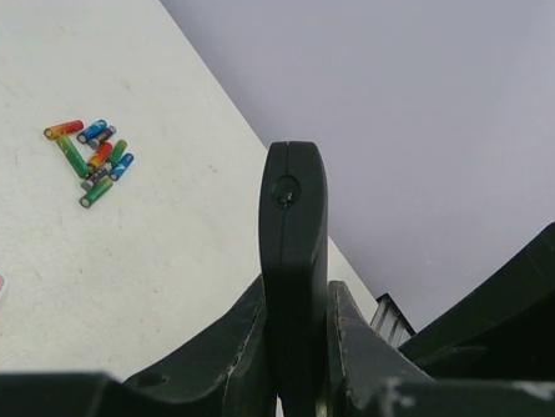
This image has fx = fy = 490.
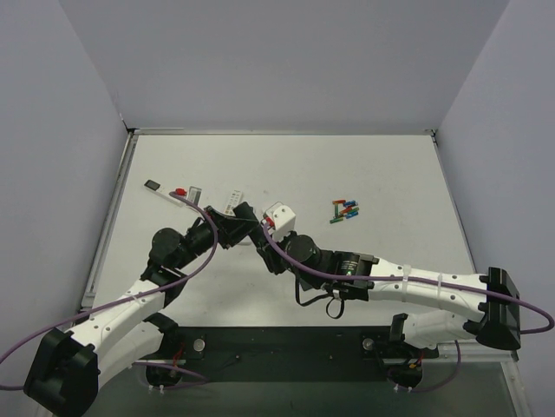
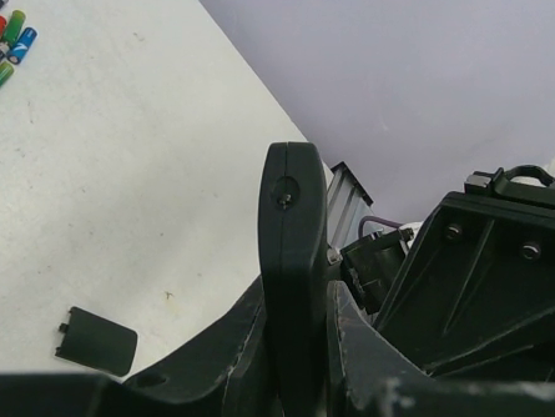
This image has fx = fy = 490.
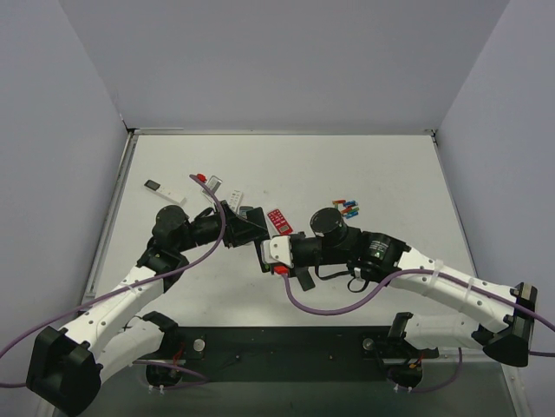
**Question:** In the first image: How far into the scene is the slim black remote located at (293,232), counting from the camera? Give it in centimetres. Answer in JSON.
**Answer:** {"estimate_cm": 9.2}

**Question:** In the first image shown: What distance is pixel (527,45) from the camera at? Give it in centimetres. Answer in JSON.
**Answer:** {"estimate_cm": 67.7}

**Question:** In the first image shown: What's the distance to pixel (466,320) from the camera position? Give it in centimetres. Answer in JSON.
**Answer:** {"estimate_cm": 17.5}

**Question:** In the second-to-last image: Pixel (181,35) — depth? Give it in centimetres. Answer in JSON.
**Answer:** {"estimate_cm": 65.6}

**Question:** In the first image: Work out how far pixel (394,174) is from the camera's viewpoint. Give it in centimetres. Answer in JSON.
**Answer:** {"estimate_cm": 79.0}

